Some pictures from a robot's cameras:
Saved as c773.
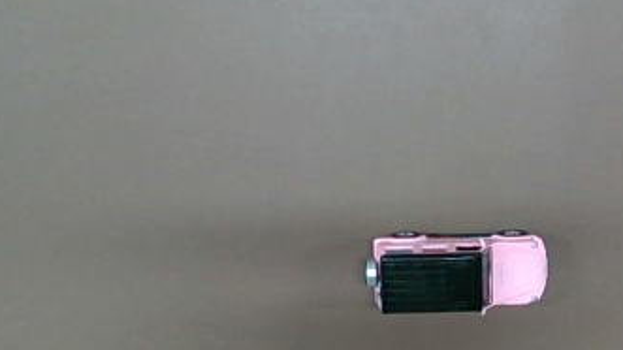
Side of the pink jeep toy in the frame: right.
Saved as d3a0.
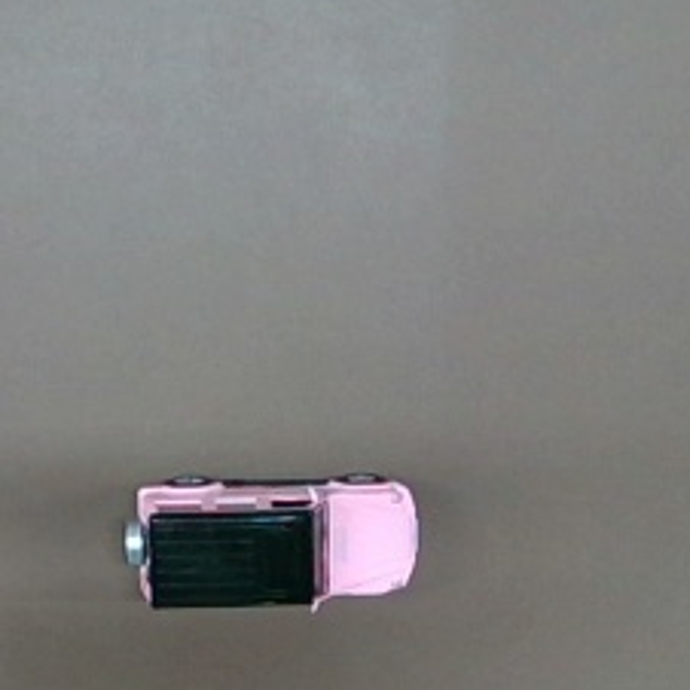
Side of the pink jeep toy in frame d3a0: left.
